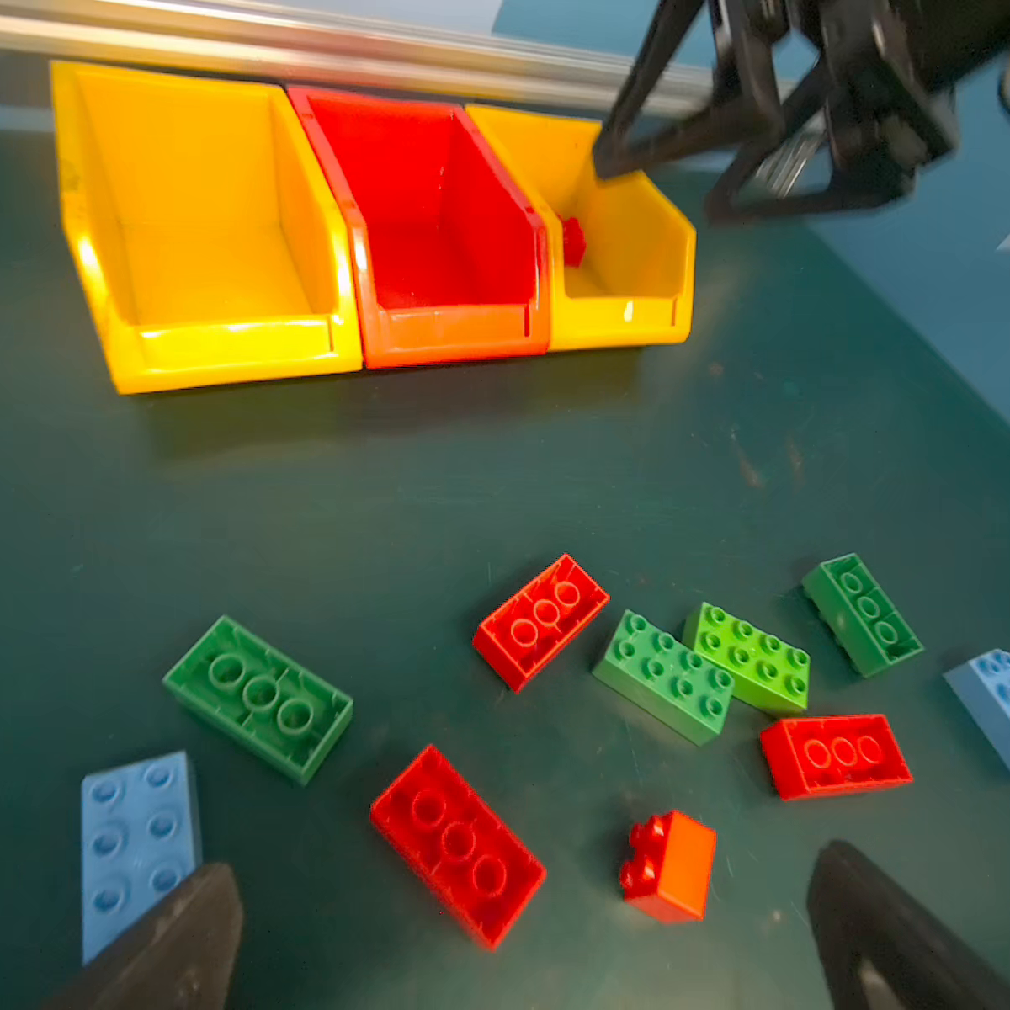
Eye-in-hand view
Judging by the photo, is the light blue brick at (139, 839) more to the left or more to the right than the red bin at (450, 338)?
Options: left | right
left
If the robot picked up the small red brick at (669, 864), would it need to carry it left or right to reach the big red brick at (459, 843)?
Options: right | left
left
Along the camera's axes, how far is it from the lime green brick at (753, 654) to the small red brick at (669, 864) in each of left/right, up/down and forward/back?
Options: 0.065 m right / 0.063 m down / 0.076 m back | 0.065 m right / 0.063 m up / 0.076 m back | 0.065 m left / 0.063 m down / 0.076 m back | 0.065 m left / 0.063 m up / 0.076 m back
0.065 m left / 0.063 m down / 0.076 m back
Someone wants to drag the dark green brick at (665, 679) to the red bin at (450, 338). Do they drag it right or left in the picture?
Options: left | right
left
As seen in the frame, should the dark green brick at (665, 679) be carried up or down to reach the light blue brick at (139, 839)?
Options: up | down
down
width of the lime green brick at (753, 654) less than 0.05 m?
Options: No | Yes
Yes
